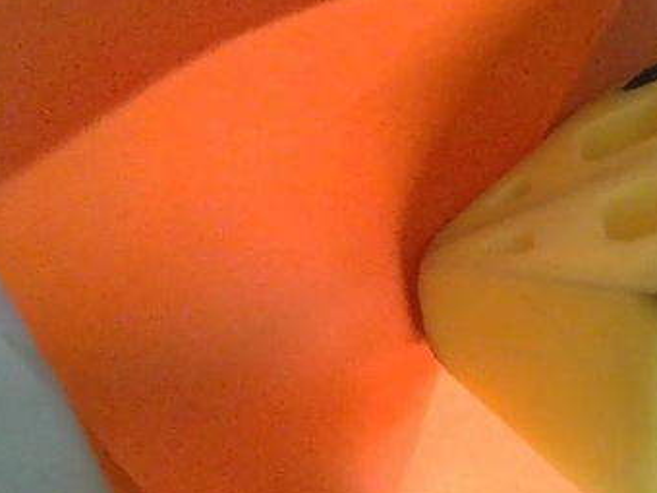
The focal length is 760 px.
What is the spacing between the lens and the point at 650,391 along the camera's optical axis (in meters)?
0.062

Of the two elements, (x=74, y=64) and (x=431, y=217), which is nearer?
(x=74, y=64)

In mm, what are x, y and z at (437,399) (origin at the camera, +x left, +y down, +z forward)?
(-14, 20, 98)

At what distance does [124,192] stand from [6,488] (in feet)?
0.099

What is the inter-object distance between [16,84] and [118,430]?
0.034 m

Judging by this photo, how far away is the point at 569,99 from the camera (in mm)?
100

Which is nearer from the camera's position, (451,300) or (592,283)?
(592,283)

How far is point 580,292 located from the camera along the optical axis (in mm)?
66

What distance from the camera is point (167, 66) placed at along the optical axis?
7.3 centimetres

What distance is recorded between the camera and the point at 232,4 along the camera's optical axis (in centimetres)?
7.5

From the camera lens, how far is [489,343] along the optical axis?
0.267ft

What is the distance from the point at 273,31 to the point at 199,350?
0.033 m

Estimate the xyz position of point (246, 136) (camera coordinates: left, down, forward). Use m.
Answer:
(0.008, -0.011, 0.076)

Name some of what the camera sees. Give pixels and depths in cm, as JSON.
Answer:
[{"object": "sheet", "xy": [238, 227], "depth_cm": 7.8}]

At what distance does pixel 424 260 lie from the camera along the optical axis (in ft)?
0.296

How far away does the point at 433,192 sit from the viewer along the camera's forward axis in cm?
9.1

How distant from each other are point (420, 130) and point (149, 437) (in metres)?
0.045

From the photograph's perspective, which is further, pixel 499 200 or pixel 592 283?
pixel 499 200
